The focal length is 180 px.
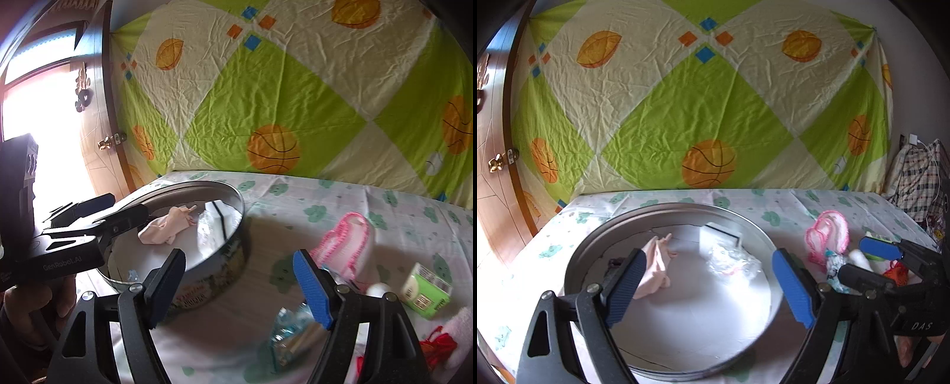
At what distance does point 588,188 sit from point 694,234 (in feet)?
1.347

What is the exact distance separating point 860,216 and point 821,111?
0.324 meters

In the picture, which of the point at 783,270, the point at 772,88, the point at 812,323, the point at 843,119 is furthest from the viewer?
the point at 843,119

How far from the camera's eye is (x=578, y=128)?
1.259ft

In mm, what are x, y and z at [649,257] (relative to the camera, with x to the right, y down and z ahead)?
(-78, 74, 227)

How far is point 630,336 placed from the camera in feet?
0.490

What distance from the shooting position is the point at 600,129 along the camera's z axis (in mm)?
395

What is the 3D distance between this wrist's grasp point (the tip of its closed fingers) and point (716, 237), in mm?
112

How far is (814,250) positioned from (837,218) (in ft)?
0.219

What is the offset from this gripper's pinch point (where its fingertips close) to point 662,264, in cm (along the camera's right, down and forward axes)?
(-5.8, 4.5, 8.4)

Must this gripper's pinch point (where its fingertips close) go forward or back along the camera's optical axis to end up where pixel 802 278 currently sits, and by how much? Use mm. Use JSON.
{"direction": "back", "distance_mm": 54}

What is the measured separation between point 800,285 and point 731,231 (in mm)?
176

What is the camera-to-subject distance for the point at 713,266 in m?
0.226

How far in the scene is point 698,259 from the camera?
0.899 ft

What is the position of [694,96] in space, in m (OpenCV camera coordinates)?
(-0.034, -0.254, 0.381)

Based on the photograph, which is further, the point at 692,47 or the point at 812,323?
the point at 692,47

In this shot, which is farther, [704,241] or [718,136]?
[718,136]

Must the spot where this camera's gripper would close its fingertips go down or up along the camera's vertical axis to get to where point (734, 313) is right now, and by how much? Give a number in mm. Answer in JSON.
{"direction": "down", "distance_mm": 101}

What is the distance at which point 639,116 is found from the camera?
1.294ft

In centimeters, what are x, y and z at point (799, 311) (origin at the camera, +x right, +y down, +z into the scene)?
(4.4, 5.3, 6.7)

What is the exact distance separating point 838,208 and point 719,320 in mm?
454

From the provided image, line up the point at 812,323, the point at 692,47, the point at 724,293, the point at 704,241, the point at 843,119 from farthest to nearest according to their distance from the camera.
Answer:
the point at 843,119
the point at 692,47
the point at 704,241
the point at 724,293
the point at 812,323

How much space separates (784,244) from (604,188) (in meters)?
0.516

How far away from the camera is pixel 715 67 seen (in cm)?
34.8

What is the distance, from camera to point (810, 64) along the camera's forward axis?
336 millimetres

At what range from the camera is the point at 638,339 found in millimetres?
149

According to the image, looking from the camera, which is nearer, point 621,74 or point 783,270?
point 783,270
